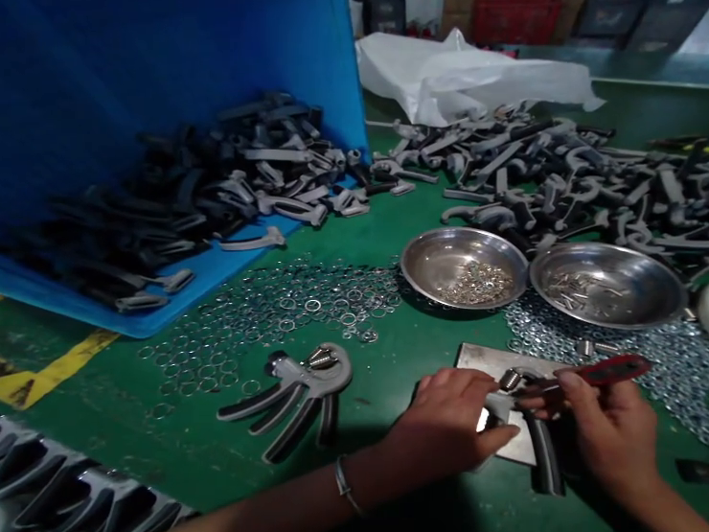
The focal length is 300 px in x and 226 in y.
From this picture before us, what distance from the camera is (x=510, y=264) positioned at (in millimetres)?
430

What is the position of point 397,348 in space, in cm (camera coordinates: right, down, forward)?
(5.8, 14.8, 38.2)

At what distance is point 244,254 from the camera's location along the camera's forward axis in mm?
556

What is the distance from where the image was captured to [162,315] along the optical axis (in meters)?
0.47

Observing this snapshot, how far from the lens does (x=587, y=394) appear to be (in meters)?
0.21

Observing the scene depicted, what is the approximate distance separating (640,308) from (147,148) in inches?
30.36

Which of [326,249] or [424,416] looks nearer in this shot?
[424,416]

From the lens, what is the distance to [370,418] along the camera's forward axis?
325 millimetres

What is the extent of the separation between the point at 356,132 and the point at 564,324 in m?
0.59

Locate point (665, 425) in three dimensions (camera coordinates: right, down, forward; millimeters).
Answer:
(346, 237, 259)

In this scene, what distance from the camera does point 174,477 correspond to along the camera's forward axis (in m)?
0.32

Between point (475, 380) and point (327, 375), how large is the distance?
0.17m

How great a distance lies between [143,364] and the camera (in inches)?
16.87

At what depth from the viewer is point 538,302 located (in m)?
0.39

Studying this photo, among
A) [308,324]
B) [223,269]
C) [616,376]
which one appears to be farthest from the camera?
[223,269]

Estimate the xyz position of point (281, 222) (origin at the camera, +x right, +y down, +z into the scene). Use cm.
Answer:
(-13.5, -10.7, 61.5)

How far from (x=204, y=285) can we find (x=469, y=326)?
419 mm

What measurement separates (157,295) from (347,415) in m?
0.36

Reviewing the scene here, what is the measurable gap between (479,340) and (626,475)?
21.2 cm

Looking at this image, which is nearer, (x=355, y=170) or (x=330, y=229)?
(x=330, y=229)

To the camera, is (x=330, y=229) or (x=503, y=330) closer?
(x=503, y=330)

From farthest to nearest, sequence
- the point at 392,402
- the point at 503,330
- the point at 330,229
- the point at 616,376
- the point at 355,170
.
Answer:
the point at 355,170 > the point at 330,229 > the point at 503,330 > the point at 392,402 > the point at 616,376

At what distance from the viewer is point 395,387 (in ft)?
1.13
